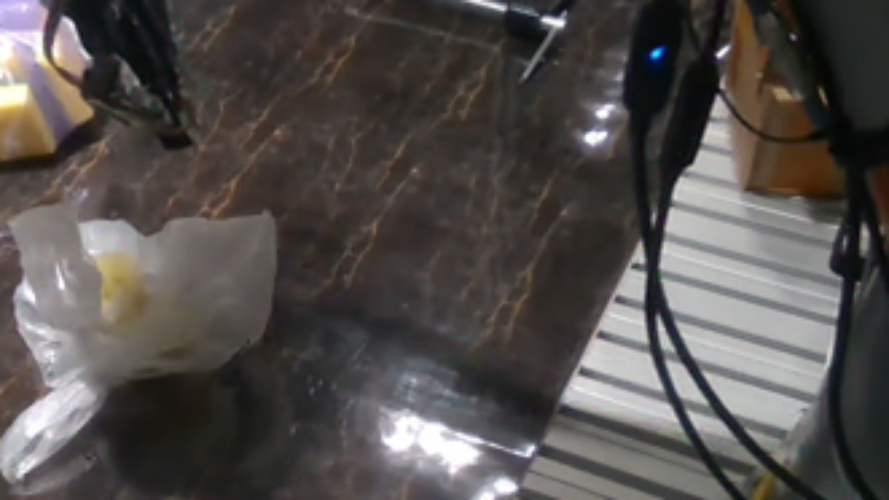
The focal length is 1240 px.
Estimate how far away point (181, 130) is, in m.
0.824
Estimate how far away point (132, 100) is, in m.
0.755
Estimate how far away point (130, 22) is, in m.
0.750
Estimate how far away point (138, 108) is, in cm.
76.9
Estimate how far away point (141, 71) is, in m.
0.778
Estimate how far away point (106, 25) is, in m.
0.736
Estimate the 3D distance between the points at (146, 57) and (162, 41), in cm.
2.9
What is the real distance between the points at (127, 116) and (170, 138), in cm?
4.0
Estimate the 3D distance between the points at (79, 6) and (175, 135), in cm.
12.1
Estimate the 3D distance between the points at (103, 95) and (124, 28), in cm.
4.6
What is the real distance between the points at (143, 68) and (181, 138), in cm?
6.3
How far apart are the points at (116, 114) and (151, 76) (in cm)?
3.3
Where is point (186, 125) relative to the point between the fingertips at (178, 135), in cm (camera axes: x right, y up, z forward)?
0.6, 0.7, -0.1
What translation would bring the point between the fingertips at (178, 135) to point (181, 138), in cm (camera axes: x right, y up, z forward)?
0.4, -0.5, -1.5
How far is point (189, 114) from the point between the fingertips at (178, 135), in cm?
1.7
